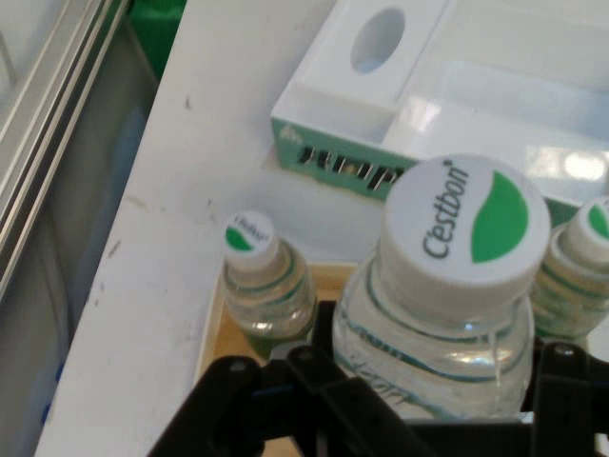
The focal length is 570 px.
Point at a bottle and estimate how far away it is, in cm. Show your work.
Location: (265, 280)
Edges: (227, 304), (300, 255)
Apparent size = √((300 - 227)² + (304 - 255)²) = 88 px
True size ≈ 5.5 cm
Distance = focal length · true size / apparent size = 570 · 5.5 / 88 = 35.6 cm
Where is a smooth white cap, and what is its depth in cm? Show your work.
Location: (250, 237)
Edges: (251, 210), (251, 270)
Apparent size = 270 - 210 = 60 px
True size ≈ 3.3 cm
Distance = focal length · true size / apparent size = 570 · 3.3 / 60 = 31.4 cm
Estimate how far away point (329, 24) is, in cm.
55.2
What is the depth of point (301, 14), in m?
0.678
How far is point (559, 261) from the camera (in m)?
0.319
